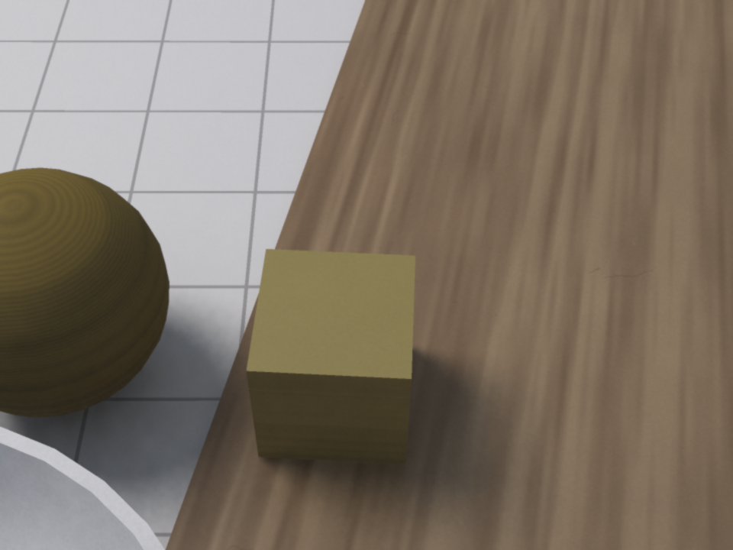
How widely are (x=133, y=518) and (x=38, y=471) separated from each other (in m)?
0.02

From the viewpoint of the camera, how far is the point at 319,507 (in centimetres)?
22.9

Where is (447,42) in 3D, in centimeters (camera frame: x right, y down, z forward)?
(2.7, -7.7, 34.2)

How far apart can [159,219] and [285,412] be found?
0.09 meters

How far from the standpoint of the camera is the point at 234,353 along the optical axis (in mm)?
260

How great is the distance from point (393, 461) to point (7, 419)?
0.307 ft

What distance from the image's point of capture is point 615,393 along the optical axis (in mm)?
250

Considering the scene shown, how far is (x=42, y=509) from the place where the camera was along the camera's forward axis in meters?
0.20

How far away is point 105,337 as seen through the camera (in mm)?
217

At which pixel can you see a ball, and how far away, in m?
(73, 292), 0.211 m

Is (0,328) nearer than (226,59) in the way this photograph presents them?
Yes

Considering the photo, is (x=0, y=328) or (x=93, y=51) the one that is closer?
(x=0, y=328)

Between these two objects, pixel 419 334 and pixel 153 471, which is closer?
pixel 153 471

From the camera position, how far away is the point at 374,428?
22.6cm

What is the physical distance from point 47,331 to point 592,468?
0.409ft

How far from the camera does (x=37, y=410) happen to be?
224mm

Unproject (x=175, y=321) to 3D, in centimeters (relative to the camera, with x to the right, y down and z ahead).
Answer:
(-5.0, 1.2, 26.7)

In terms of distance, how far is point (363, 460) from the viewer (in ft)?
0.78
